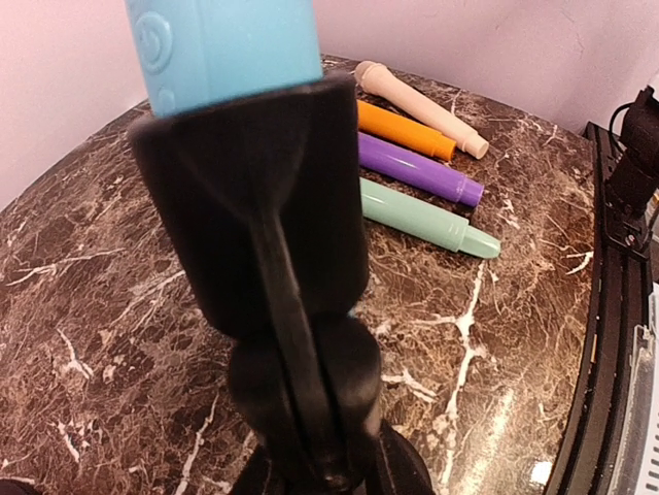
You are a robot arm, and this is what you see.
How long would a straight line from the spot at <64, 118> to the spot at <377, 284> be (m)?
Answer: 0.545 m
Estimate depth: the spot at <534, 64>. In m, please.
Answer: 0.470 m
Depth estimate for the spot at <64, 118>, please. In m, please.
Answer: 0.442 m
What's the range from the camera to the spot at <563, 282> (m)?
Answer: 0.278 m
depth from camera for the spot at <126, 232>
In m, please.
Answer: 0.336 m
